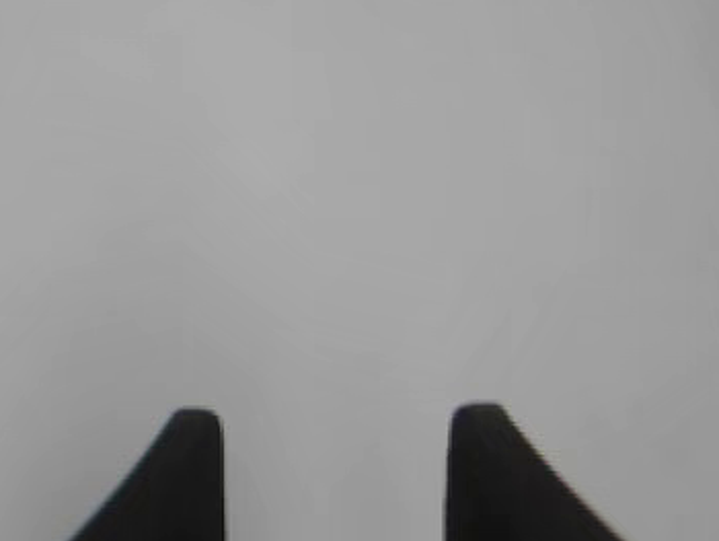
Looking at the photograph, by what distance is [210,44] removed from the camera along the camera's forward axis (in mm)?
497

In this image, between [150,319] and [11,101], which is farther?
[11,101]

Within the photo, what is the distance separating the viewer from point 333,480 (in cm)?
35.9

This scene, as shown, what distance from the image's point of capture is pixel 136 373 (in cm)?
38.1

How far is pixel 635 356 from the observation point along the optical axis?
392 millimetres

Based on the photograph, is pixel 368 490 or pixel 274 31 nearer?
pixel 368 490

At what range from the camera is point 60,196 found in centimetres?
43.3

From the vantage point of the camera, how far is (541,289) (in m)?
0.410

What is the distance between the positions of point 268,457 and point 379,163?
14.9 centimetres

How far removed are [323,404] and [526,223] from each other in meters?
0.121

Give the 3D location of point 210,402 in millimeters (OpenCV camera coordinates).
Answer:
(-55, 48, 375)

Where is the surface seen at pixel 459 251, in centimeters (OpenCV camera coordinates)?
(4.1, -0.8, 42.0)

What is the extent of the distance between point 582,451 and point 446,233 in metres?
0.106

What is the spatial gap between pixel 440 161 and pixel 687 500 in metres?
0.173

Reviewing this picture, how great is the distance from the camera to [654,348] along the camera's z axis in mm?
394

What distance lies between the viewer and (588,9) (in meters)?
0.518

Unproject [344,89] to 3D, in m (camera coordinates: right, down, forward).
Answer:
(-0.007, -0.087, 0.479)

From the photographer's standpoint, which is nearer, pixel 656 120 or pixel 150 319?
pixel 150 319

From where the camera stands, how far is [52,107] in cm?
46.7

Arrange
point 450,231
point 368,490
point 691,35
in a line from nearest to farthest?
point 368,490 → point 450,231 → point 691,35

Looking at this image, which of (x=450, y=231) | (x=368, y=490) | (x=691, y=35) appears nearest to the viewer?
(x=368, y=490)

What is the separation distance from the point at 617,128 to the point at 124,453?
0.856ft

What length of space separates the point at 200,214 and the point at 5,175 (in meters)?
0.091
